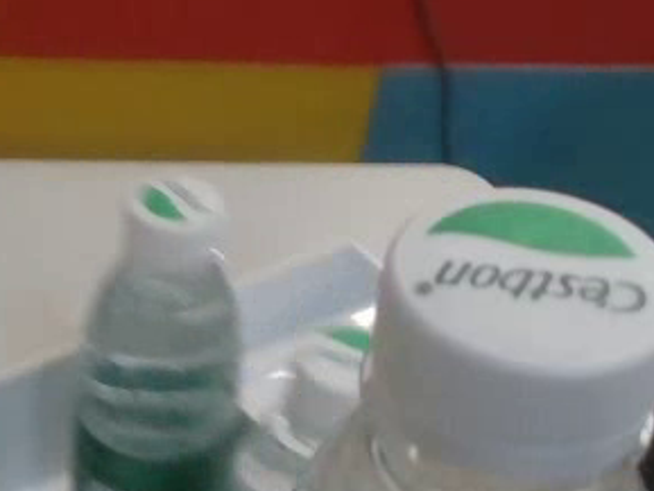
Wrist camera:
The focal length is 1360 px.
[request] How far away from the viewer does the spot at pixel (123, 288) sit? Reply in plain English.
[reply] Estimated at 45.3cm.
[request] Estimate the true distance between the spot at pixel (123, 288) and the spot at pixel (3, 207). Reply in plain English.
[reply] It's about 29.4cm.
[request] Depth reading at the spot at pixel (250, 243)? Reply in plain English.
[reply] Looks like 73.8cm.
